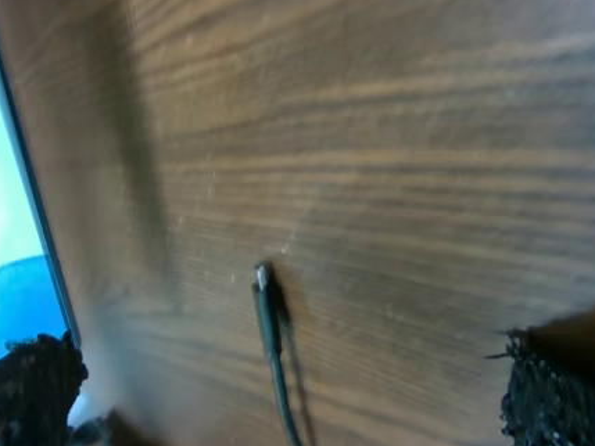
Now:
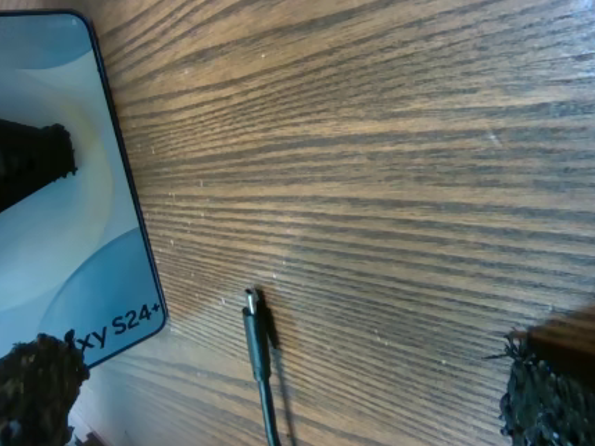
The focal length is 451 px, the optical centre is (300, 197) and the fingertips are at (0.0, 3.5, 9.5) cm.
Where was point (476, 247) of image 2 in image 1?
[491, 215]
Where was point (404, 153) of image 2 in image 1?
[416, 115]
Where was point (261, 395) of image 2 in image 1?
[272, 373]
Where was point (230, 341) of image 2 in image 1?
[242, 319]
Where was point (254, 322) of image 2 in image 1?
[264, 298]
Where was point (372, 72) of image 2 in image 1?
[381, 30]
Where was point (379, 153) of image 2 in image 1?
[389, 116]
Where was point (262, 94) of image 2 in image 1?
[267, 60]
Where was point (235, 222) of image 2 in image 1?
[242, 196]
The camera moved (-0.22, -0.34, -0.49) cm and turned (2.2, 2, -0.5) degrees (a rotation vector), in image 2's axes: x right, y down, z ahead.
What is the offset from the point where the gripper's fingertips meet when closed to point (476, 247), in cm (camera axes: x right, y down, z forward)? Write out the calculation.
Match in image 1: (491, 215)
Lens distortion: small
With the camera's turn undone = (491, 215) rotated by (-2.2, -2, 0.5) degrees = (473, 234)
Shift in y = 234 - 247 = -13 px
Pixels from centre = 234 - 197 = 37 px
Depth = (focal length · move down - pixels from centre · move ahead) / shift = (451 · (-0.34) - 37 · (-0.49)) / (-13) = (-153.34 - (-18.13)) / (-13) = -135.21 / (-13) = 10.4 cm
Right of the camera = (x - centre x) · depth / focal length = (476 - 300) · 10.4 / 451 = 4.1 cm
Down from the camera = (y - centre y) · depth / focal length = (247 - 197) · 10.4 / 451 = 1.2 cm
From the fingertips = (right, down, depth) - fingertips = (4.1, 1.2, 10.4) - (0.0, 3.5, 9.5) = (4.1, -2.3, 0.9) cm
Is that point where the fingertips would close? no
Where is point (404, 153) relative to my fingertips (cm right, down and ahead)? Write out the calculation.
Match in image 1: (416, 115)
Lens distortion: small
With the camera's turn undone = (416, 115) rotated by (-2.2, -2, 0.5) degrees = (399, 134)
Shift in y = 134 - 153 = -19 px
Pixels from centre = 134 - 197 = -63 px
Depth = (focal length · move down - pixels from centre · move ahead) / shift = (451 · (-0.34) - (-63) · (-0.49)) / (-19) = (-153.34 - 30.87) / (-19) = -184.21 / (-19) = 9.7 cm
Right of the camera = (x - centre x) · depth / focal length = (404 - 300) · 9.7 / 451 = 2.2 cm
Down from the camera = (y - centre y) · depth / focal length = (153 - 197) · 9.7 / 451 = -0.9 cm
From the fingertips = (right, down, depth) - fingertips = (2.2, -0.9, 9.7) - (0.0, 3.5, 9.5) = (2.2, -4.4, 0.2) cm
Is that point where the fingertips would close? no
